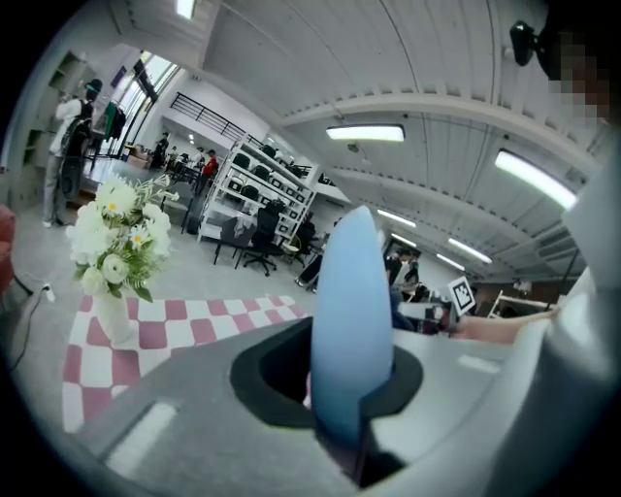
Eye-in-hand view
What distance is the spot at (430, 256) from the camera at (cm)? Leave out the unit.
471.7

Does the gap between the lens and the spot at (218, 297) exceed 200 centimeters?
no

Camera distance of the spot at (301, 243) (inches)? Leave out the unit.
141.7

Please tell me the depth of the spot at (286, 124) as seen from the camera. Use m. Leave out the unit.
2.393

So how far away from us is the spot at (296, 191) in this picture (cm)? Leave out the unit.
313.5

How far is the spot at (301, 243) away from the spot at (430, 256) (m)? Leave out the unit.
4.792

